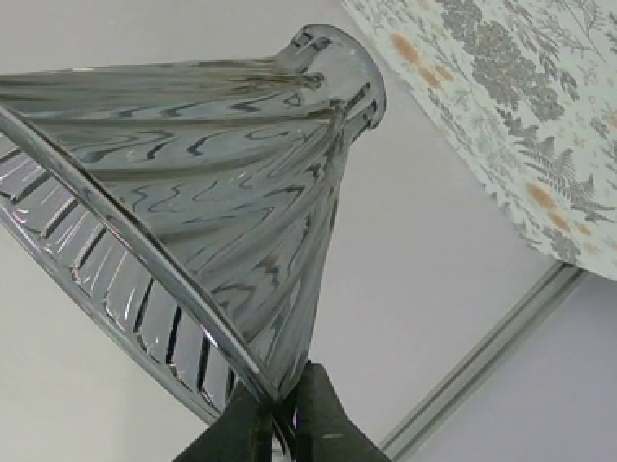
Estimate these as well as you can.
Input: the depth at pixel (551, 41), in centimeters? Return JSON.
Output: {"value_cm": 46.7}
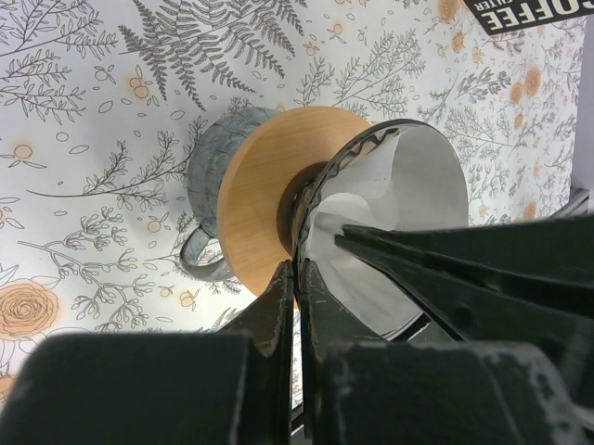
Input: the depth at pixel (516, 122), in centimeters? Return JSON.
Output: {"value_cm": 49.2}
